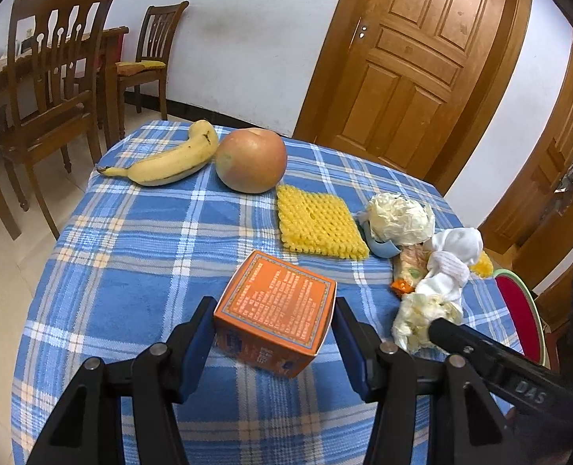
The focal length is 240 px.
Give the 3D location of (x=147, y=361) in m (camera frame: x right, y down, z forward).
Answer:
(-0.045, 0.042, 0.062)

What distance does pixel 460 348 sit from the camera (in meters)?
0.109

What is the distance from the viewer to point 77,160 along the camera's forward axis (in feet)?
3.286

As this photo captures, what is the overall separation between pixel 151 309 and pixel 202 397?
0.212 feet

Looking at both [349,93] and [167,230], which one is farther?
[349,93]

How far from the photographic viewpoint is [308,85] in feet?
3.797

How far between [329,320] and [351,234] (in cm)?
12.6

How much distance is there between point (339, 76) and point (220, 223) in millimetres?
1470

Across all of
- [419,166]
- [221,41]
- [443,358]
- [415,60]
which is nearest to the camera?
[443,358]

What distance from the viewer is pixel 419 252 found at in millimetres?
228

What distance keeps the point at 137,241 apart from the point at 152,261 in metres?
0.025

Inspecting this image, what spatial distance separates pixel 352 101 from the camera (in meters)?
1.329

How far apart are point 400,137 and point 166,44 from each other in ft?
5.289

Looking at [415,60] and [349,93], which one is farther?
[349,93]

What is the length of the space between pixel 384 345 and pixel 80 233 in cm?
22.3

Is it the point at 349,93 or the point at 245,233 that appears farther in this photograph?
the point at 349,93

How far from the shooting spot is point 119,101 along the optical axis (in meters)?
1.016

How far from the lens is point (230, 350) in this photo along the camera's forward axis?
4.52 inches

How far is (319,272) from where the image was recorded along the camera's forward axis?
0.637 feet

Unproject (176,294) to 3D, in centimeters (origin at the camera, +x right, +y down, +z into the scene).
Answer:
(-7.3, 4.1, 14.7)

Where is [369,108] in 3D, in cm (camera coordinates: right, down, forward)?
(52.6, -77.8, 131.2)

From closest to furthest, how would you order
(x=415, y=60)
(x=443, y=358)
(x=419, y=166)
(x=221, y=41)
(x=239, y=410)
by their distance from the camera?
(x=239, y=410)
(x=443, y=358)
(x=415, y=60)
(x=221, y=41)
(x=419, y=166)

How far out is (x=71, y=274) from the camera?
124mm
